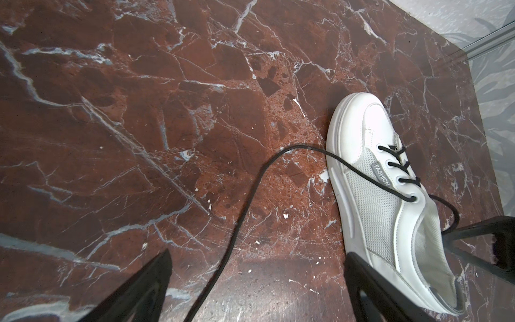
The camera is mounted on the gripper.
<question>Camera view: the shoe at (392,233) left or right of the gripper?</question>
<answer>right</answer>
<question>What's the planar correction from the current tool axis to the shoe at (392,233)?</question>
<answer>14.2 centimeters right / 5.8 centimeters down</answer>
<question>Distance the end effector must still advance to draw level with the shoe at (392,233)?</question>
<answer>7.2 centimeters</answer>
